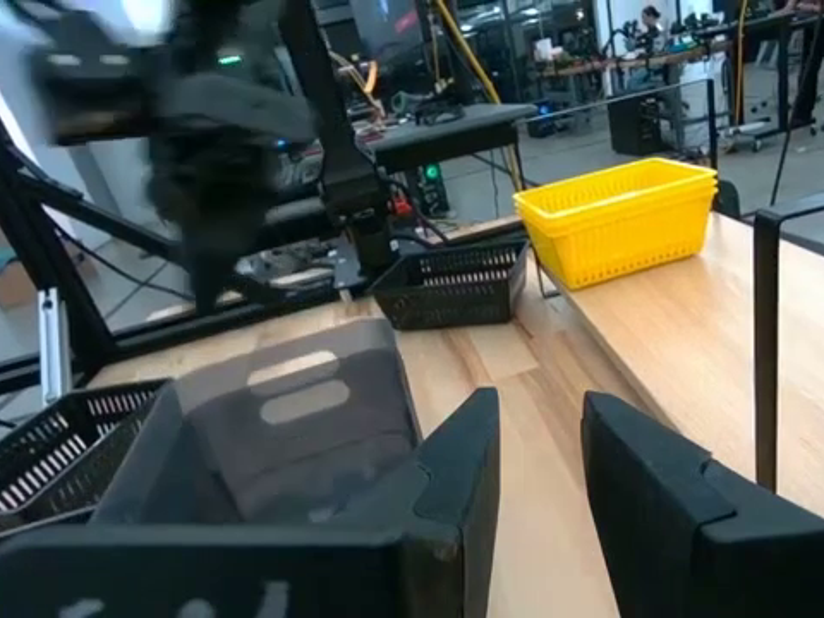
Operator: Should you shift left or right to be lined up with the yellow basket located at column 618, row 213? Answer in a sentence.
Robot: In the photo, the yellow basket located at column 618, row 213 is found to the right of the gripper.
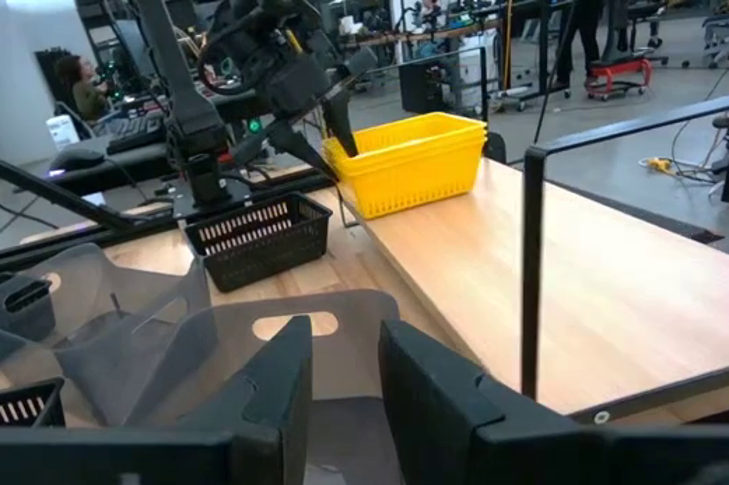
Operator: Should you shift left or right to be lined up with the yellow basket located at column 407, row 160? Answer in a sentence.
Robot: In the photo, the yellow basket located at column 407, row 160 is found to the right of the gripper.
